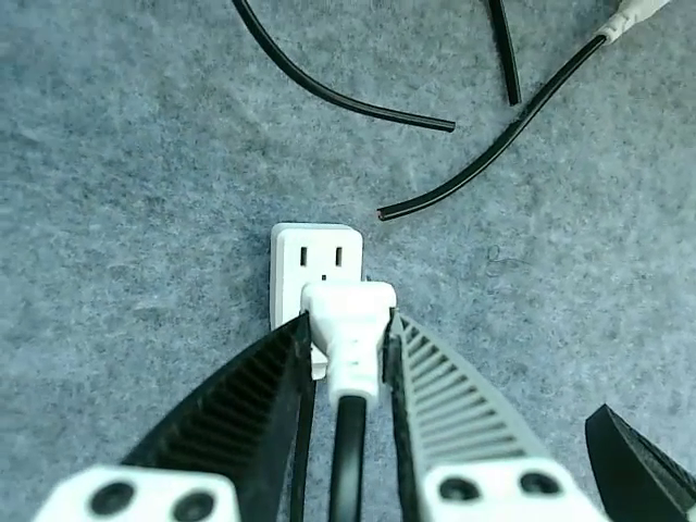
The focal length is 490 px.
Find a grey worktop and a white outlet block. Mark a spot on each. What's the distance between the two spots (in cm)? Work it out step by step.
Grey worktop: pixel (132, 218), depth ~ 16.4 cm
White outlet block: pixel (317, 256), depth ~ 16.2 cm
Offset in the image plane ~ 6.3 cm
Depth offset = 16.4 - 16.2 = 0.2 cm
Total distance = sqrt(offset in the image plane**2 + depth offset**2) = sqrt(6.3**2 + 0.2**2) = 6.3 cm
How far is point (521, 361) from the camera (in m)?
0.22
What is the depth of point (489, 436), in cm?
8.5
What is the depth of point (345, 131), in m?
0.18
